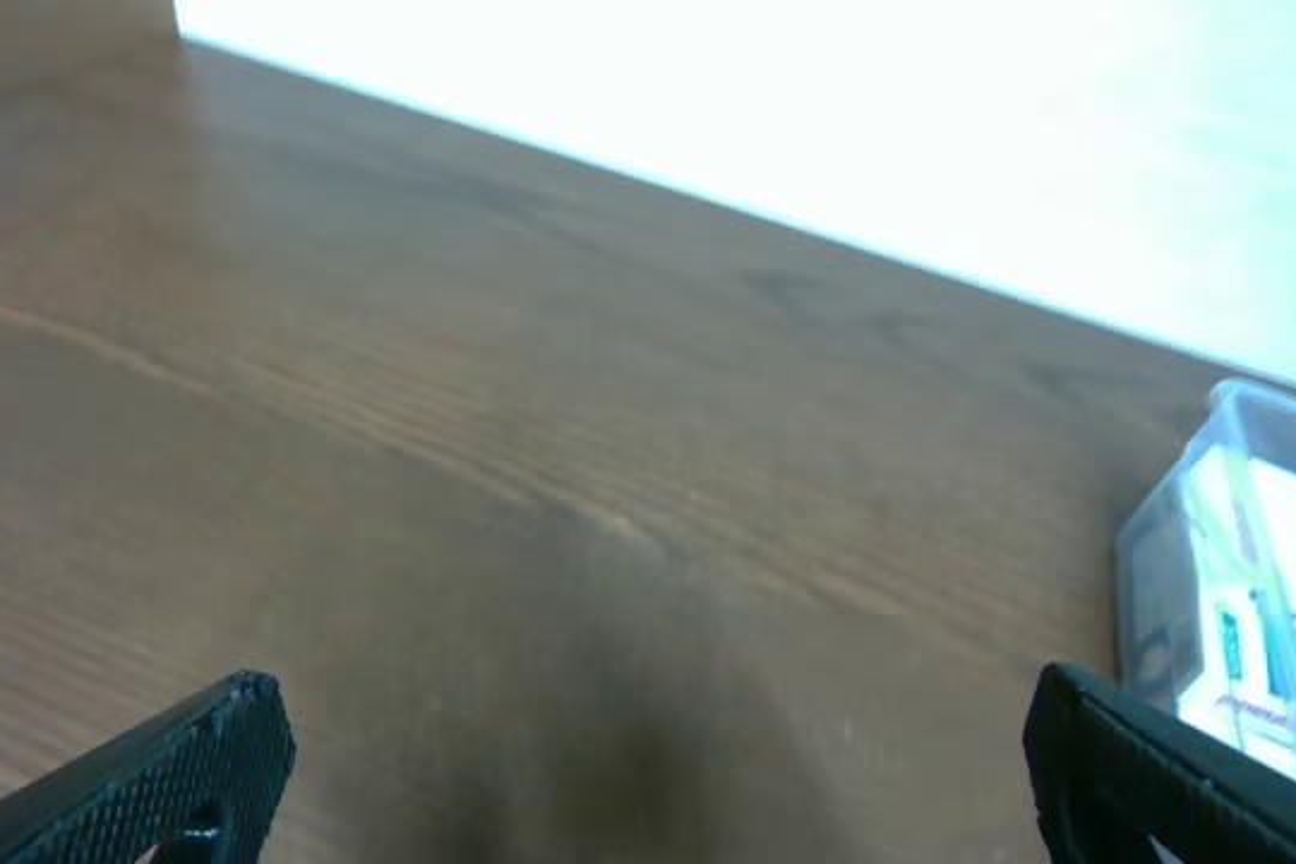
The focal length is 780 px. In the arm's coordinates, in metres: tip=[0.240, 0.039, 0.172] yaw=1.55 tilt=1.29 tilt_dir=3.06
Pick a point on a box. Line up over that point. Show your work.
Box: at (1261, 541)
Where the gripper would land: below the image
Offset right in the image ≈ 0.252 m
Offset up in the image ≈ 0.136 m
Image right, in the arm's axes = (cos(yaw), sin(yaw)) = (cos(1.55), sin(1.55)) = (0.021, 1.000)
Image up, in the arm's axes = (-sin(yaw), cos(yaw)) = (-1.000, 0.021)
Move = offset right · image right + offset up · image up = 0.252 · (0.021, 1.000) + 0.136 · (-1.000, 0.021) = (-0.131, 0.255) m
Target = tip + move = (0.240, 0.039) + (-0.131, 0.255) = (0.109, 0.294) m
Length of the move = √((-0.131)² + 0.255²) = 0.287 m
Lined up to begin with (within 0.02 m)? 0.287 ≥ 0.02, so no
